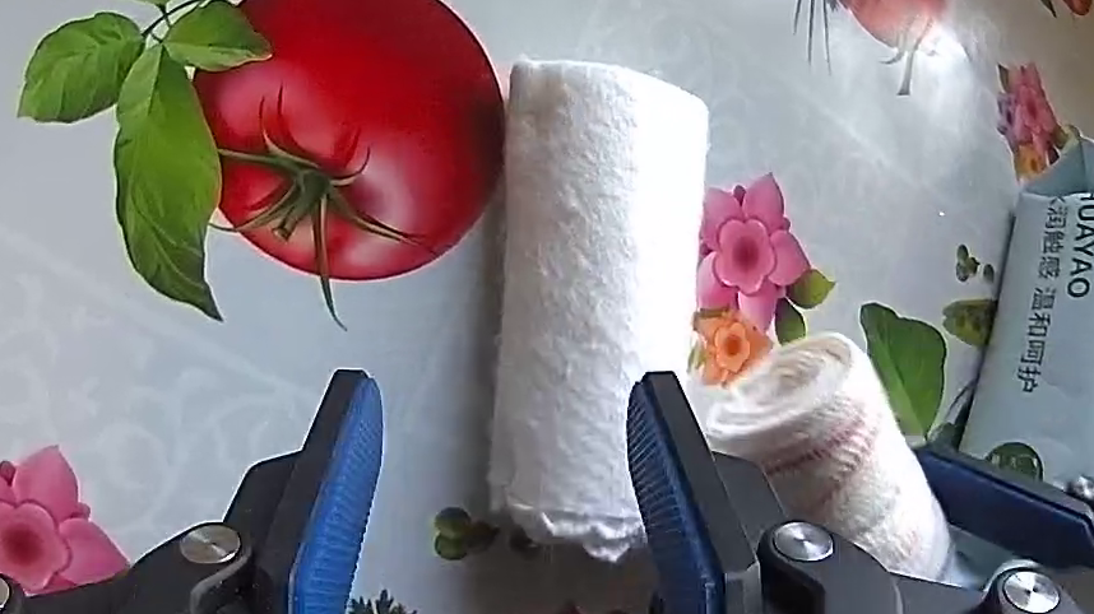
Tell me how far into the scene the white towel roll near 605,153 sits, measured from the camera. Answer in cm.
about 16.0 cm
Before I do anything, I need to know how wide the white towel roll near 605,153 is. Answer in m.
about 0.040 m
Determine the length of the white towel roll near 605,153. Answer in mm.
about 101 mm
